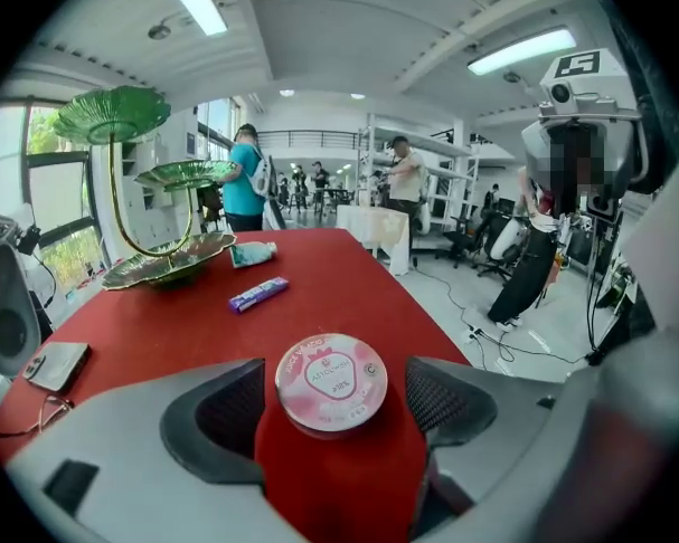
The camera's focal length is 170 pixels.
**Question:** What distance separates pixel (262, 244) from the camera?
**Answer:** About 30.2 cm

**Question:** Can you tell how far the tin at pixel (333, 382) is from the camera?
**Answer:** About 8.9 cm

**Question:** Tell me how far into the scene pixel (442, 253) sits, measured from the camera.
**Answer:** About 277.1 cm

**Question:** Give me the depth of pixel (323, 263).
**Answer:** About 31.8 cm

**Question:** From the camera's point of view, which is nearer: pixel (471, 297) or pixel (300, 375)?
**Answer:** Pixel (300, 375)

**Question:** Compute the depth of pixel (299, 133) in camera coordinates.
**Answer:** About 538.4 cm

